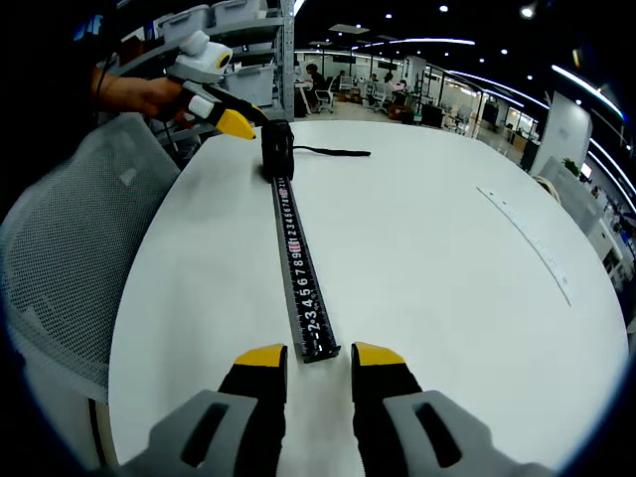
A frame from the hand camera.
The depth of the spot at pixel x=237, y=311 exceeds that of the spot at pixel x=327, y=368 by 28 mm.
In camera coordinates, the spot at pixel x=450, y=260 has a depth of 197 mm.
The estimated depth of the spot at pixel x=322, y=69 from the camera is 4410 mm.
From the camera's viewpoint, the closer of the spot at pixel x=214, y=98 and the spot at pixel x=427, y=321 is the spot at pixel x=427, y=321.
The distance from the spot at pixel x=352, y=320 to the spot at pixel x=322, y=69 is 6629 mm.
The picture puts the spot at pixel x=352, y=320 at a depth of 155 mm.
